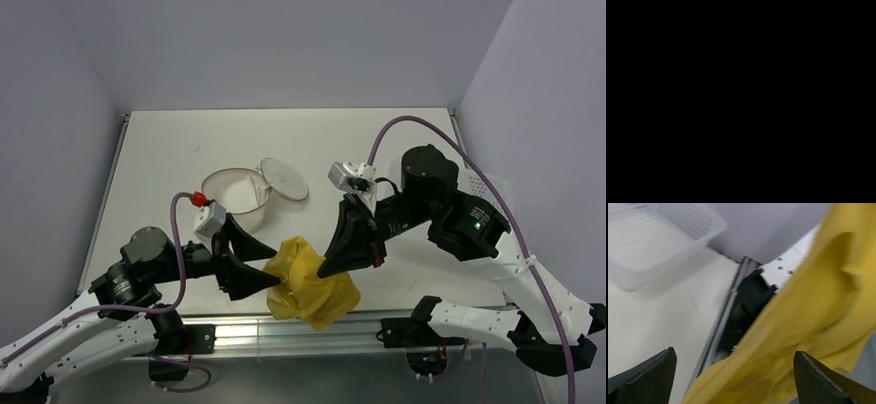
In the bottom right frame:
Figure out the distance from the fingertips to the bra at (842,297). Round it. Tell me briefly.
7cm in a straight line.
